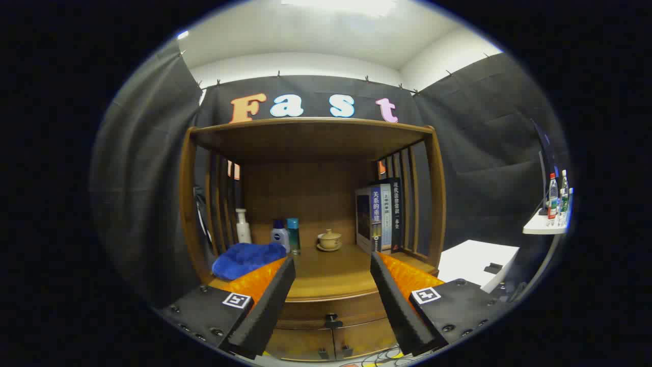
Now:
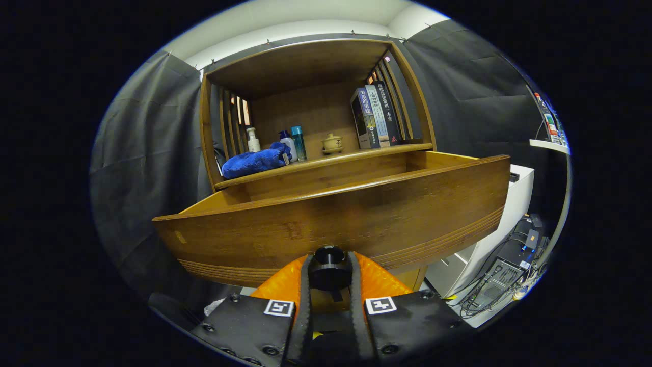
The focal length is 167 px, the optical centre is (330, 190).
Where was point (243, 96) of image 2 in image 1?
[235, 160]
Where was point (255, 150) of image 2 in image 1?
[245, 238]
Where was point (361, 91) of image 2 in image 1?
[374, 192]
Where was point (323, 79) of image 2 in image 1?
[331, 157]
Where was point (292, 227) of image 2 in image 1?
out of view
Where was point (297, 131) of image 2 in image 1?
[294, 225]
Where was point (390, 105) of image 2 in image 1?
[401, 208]
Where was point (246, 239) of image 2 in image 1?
out of view
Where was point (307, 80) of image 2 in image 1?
[314, 157]
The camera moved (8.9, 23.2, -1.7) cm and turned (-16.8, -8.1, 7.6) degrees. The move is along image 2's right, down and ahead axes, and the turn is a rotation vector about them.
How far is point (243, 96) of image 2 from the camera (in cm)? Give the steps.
Same point in image 1: (235, 160)
Lens distortion: too large to triangulate
Depth: about 54.8 cm
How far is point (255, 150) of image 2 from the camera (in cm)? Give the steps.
Same point in image 1: (245, 238)
Lens distortion: too large to triangulate
Depth: about 58.9 cm
